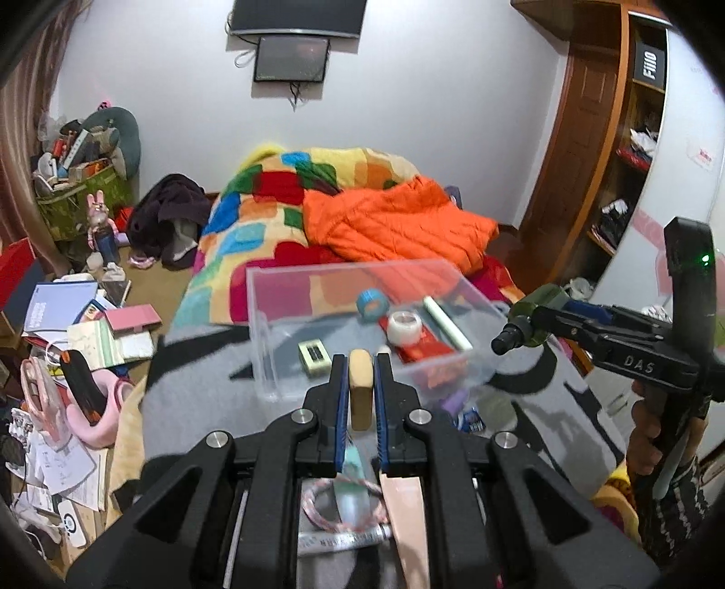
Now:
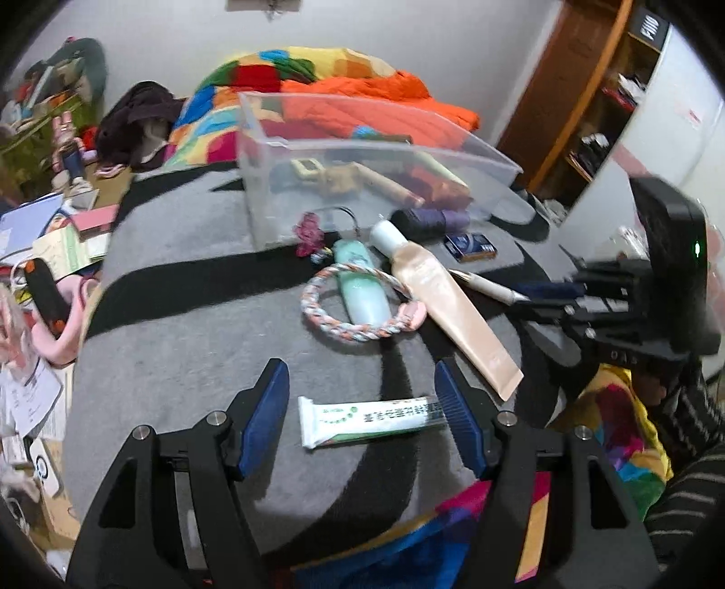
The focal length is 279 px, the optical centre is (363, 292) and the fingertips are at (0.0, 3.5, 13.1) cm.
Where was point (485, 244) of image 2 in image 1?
[474, 423]
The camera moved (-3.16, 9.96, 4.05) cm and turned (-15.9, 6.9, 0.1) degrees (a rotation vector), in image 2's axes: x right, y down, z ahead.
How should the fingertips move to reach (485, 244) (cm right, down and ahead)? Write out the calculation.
In image 1: (474, 423)
Lens distortion: too large to triangulate
Estimated depth ~ 23.2 cm
Right of the camera ~ 11.0 cm
Down from the camera ~ -4.3 cm
From the fingertips = (right, down, depth) - fingertips = (11.0, -4.3, 23.2) - (0.0, 3.5, 13.1) = (11.0, -7.8, 10.1) cm
Is that point where the fingertips would close? no
